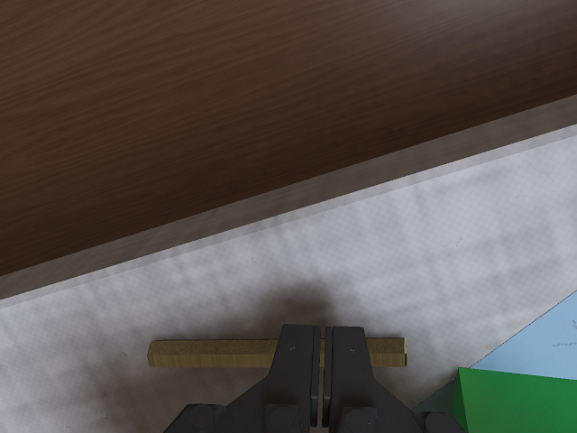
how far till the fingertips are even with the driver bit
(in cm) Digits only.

1

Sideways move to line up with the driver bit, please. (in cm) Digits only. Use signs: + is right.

-2

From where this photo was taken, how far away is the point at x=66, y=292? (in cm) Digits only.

17

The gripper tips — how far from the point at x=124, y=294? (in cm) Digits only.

6

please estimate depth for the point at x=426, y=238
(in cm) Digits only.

15

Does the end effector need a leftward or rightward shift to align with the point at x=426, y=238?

right

